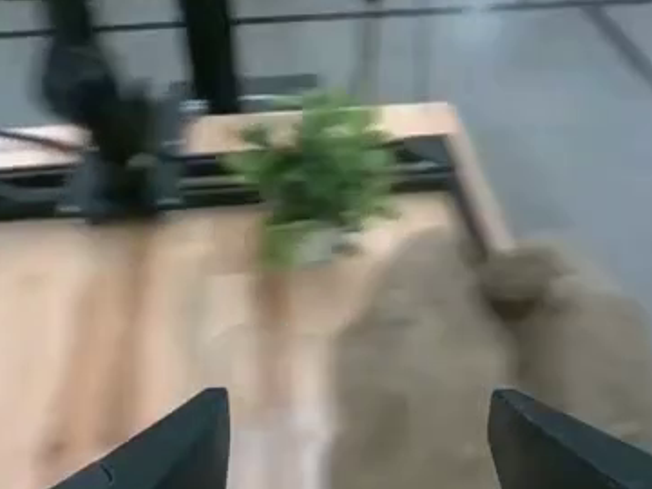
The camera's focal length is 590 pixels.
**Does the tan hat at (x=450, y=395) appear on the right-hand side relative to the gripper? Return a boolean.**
True

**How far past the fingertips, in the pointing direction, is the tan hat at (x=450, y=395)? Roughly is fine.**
0.35 meters

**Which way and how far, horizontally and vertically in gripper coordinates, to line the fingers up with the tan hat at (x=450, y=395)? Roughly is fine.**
0.11 meters to the right and 0.19 meters down

